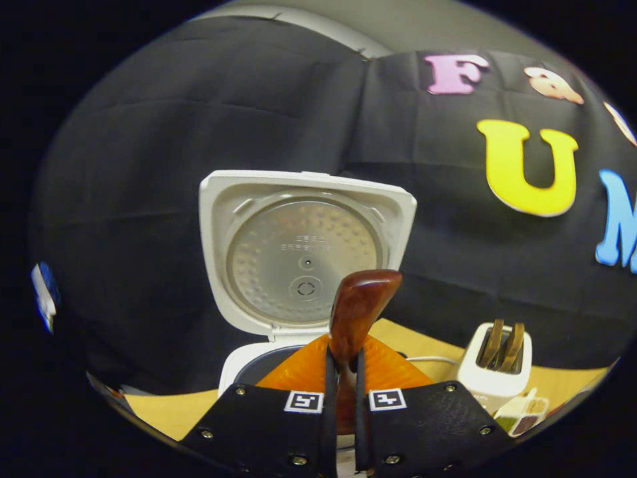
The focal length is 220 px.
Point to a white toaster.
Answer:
(494, 368)

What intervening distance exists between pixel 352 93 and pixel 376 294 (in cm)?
128.6

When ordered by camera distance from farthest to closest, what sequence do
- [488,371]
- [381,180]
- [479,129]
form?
[381,180] > [479,129] > [488,371]

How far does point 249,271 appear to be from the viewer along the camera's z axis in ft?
0.728

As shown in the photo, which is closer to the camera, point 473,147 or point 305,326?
point 305,326

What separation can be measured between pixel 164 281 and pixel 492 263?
3.719 feet

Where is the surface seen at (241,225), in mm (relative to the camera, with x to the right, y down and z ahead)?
(-72, -14, 191)

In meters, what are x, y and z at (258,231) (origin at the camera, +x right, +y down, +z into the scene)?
(-0.059, -0.008, 0.203)

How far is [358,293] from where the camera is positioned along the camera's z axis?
0.291 feet

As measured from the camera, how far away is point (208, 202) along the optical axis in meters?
0.166

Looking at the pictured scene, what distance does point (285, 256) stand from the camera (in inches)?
8.84

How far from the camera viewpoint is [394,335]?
521 mm

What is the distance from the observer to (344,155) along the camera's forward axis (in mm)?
982

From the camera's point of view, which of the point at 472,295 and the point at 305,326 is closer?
the point at 305,326

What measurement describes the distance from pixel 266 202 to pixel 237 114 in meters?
0.770

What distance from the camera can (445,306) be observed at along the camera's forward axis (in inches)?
23.89

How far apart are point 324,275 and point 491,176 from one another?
0.624 meters

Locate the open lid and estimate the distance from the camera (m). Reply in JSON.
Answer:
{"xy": [304, 249], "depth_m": 0.226}

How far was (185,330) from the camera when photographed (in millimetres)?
700
